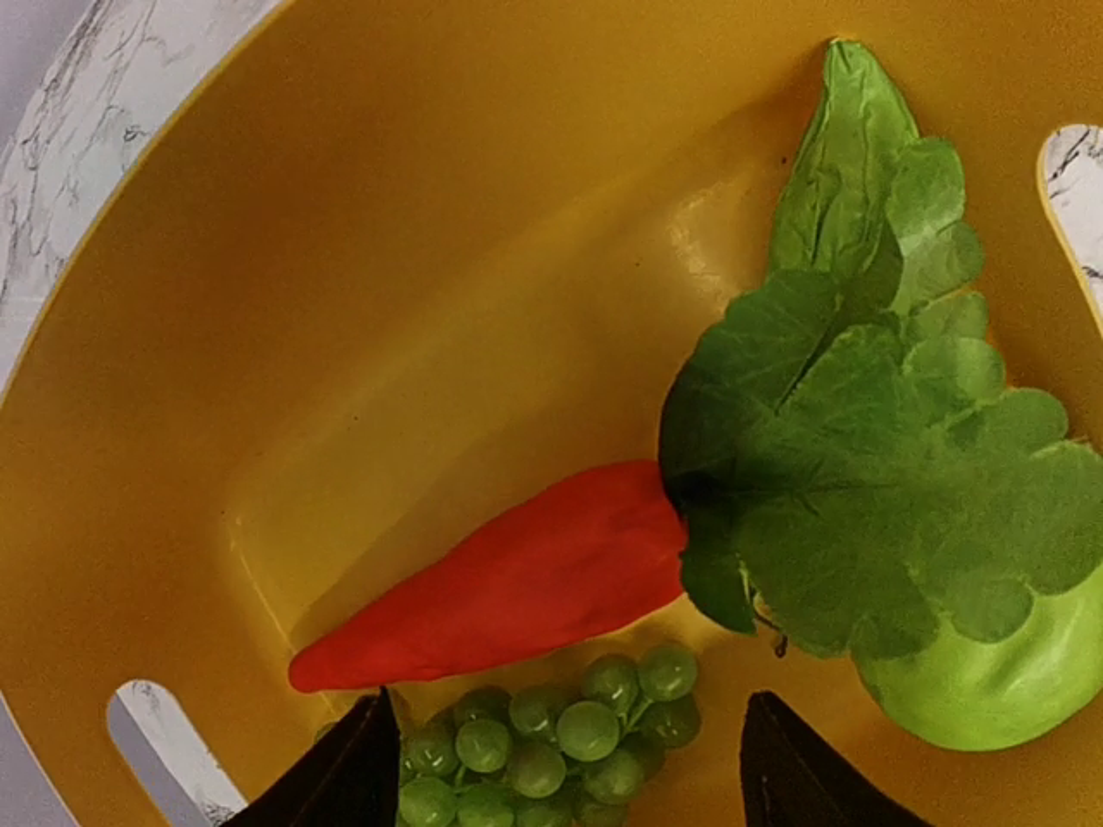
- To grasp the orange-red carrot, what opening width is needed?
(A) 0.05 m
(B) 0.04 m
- B
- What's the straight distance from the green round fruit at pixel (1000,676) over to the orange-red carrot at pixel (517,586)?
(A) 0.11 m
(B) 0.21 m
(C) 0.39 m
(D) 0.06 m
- A
